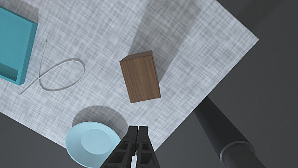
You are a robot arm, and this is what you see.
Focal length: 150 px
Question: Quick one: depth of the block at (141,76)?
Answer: Approximately 25.4 cm.

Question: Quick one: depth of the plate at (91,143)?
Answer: Approximately 39.8 cm.

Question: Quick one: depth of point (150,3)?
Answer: Approximately 29.6 cm.

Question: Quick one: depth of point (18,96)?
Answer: Approximately 36.5 cm.

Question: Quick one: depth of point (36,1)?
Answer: Approximately 29.9 cm.

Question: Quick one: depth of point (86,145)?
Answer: Approximately 40.1 cm.

